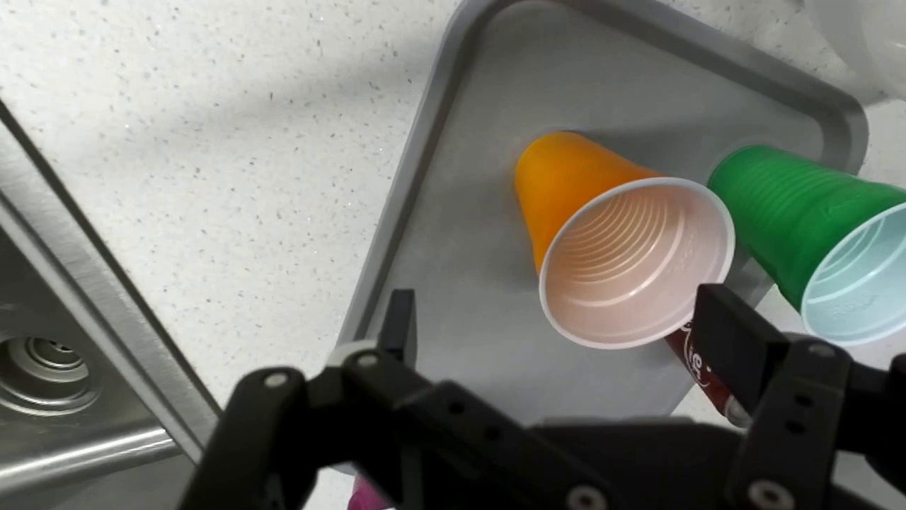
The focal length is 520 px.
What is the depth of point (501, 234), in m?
0.357
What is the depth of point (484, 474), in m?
0.078
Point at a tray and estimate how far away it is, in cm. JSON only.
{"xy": [611, 69], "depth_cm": 30.9}
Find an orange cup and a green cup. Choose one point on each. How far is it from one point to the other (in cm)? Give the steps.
Orange cup: at (631, 227), depth ≈ 28.8 cm
Green cup: at (819, 220), depth ≈ 26.7 cm
Offset in the image plane ≈ 9.0 cm
Depth offset = 28.8 - 26.7 = 2.1 cm
Distance = √(offset in the image plane² + depth offset²) = √(9.0² + 2.1²) = 9.2 cm
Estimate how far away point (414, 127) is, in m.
0.306
